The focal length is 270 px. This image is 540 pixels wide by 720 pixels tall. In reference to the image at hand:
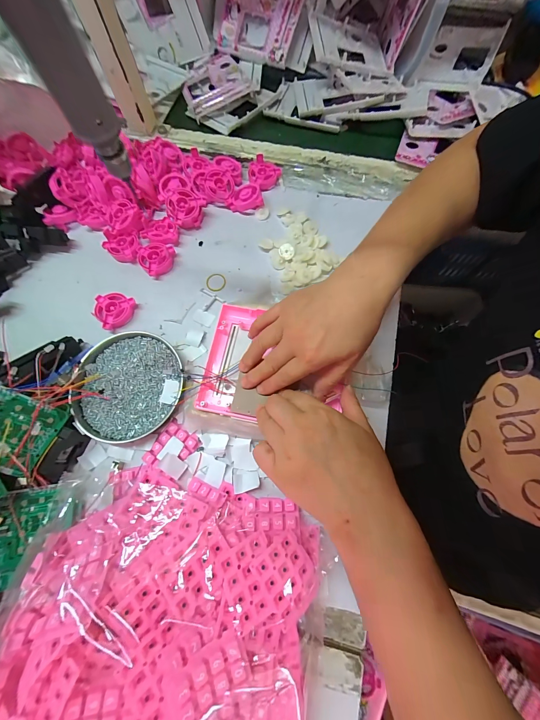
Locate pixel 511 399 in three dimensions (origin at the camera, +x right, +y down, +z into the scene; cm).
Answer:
(17.2, 2.8, 19.0)

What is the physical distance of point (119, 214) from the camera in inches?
15.91

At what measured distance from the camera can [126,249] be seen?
0.403 meters

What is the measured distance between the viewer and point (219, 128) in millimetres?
493

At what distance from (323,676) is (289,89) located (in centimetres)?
86.6

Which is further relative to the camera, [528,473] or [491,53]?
[491,53]

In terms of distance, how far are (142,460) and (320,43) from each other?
726 mm

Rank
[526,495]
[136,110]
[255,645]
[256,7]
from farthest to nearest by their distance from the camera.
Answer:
[256,7]
[136,110]
[255,645]
[526,495]

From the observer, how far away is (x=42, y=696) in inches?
7.66

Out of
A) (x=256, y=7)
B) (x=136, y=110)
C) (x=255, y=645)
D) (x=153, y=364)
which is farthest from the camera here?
(x=256, y=7)

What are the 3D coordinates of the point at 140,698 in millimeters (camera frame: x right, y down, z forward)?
(-97, 255, 201)

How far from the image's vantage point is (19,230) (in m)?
0.391

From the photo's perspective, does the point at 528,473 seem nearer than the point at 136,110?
Yes

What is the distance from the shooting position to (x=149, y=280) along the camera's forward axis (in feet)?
1.319

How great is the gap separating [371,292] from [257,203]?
288 mm

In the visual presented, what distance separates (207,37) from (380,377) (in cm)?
71.8

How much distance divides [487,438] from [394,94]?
0.587 m

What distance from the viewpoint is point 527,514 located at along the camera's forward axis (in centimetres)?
17.4

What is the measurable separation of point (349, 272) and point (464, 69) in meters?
0.562

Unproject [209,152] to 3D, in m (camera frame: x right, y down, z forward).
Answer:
(-0.106, -0.363, 0.468)

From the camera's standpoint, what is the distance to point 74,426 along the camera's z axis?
310 millimetres

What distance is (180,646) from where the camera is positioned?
0.678ft

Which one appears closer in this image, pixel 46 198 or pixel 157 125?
pixel 46 198
